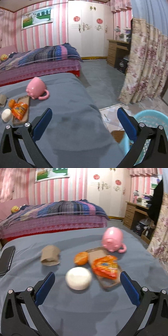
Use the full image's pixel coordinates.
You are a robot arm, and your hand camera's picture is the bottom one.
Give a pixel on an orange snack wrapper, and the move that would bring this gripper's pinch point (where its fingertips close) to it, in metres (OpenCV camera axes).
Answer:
(105, 267), offset (0.049, 0.006, 0.062)

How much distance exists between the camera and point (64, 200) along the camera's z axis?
92.96 inches

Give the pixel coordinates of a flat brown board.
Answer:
(100, 255)

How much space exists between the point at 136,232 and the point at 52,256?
207.1 cm

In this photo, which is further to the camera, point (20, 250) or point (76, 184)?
point (76, 184)

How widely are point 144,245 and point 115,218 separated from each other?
5.286ft

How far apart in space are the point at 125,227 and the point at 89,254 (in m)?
2.101

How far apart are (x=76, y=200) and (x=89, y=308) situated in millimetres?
3052

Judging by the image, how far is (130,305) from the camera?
0.127m

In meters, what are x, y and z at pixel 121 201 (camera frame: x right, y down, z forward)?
(1.269, -1.688, 2.088)

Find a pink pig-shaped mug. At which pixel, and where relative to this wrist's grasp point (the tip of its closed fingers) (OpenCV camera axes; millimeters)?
(113, 239), offset (88, -71, 109)

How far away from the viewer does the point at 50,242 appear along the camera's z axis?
0.292m

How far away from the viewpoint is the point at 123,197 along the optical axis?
6.477ft

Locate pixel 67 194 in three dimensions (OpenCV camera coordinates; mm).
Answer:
(-605, -2008, 2255)

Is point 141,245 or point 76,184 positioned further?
point 76,184

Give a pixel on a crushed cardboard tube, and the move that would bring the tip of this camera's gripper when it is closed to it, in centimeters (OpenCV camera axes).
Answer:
(50, 255), offset (-9.6, -2.1, 7.0)

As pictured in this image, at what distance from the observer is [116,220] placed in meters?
2.333

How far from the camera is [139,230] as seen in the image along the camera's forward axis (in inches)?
60.36

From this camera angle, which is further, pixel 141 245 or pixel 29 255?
pixel 141 245

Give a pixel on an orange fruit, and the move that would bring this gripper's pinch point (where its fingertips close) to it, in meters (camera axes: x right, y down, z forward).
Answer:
[80, 258], offset (-0.013, -0.014, 0.084)

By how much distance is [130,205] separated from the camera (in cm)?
156.7

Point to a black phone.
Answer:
(5, 260)

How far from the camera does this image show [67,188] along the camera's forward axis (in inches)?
82.39
